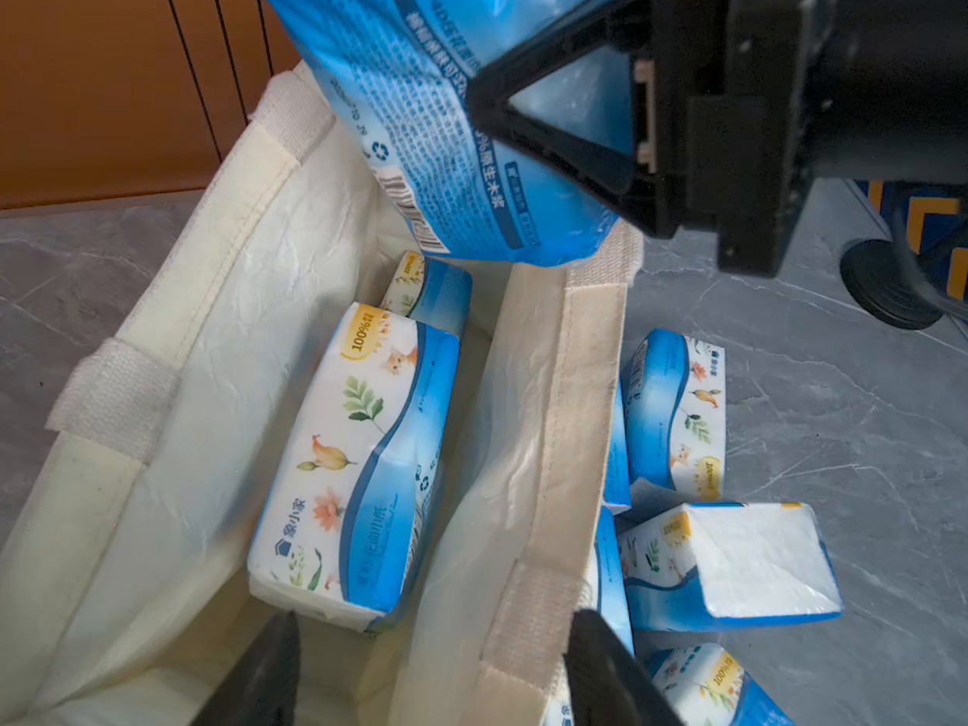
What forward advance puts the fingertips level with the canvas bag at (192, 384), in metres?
0.132 metres.
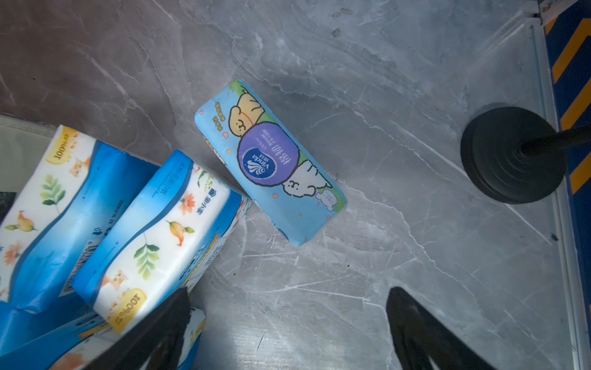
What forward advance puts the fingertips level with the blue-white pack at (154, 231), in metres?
0.071 metres.
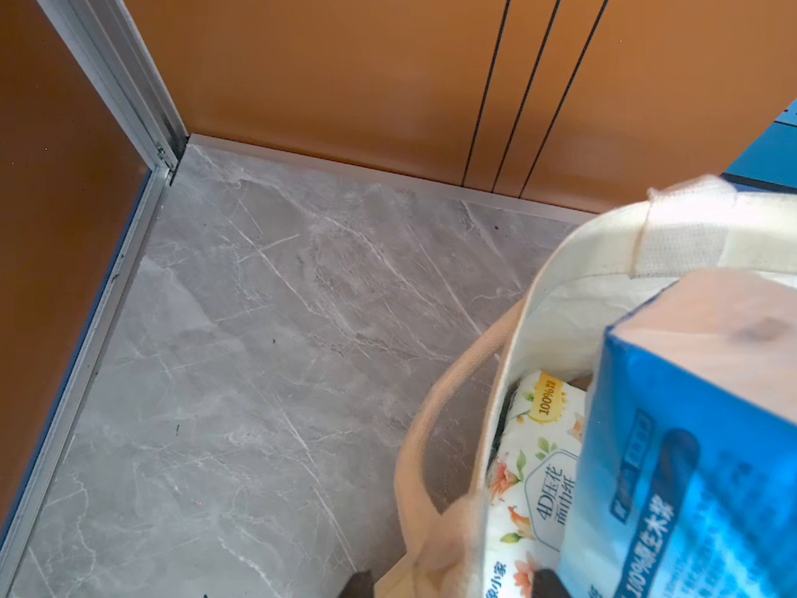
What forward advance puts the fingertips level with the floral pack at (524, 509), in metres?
0.074 metres.
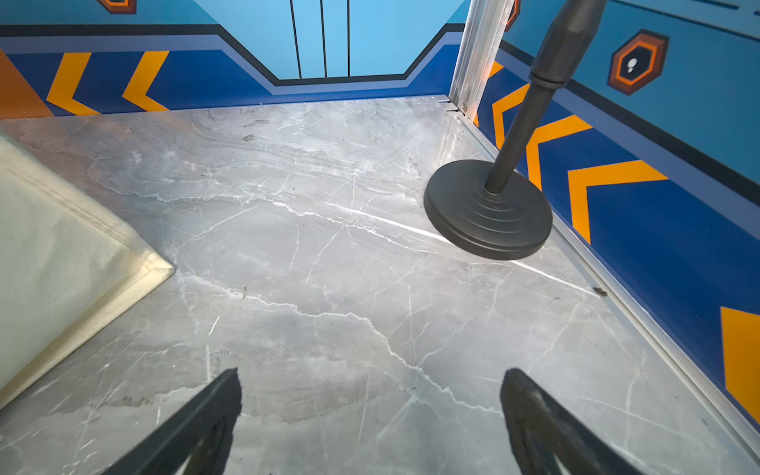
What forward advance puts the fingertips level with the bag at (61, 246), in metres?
0.055 metres.
